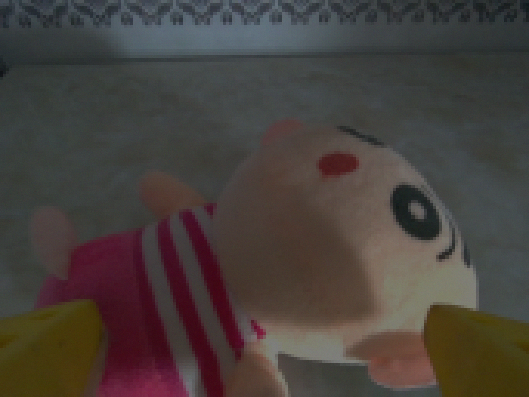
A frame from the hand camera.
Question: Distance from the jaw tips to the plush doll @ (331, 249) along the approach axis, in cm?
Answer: 2.2 cm

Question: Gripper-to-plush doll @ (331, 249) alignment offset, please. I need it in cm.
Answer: right: 2.3 cm, up: 1.0 cm

